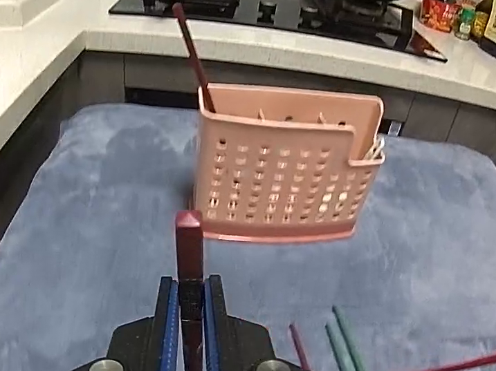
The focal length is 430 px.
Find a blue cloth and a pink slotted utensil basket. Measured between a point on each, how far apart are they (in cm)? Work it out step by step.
Blue cloth: pixel (444, 273), depth ~ 41.7 cm
Pink slotted utensil basket: pixel (286, 161), depth ~ 38.0 cm
Difference across the image ~ 23.8 cm
Depth difference = 41.7 - 38.0 = 3.7 cm
Straight-line distance = sqrt(difference across the image**2 + depth difference**2) = sqrt(23.8**2 + 3.7**2) = 24.1 cm
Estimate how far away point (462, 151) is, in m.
0.623
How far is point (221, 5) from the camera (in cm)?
92.3
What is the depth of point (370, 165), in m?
0.391
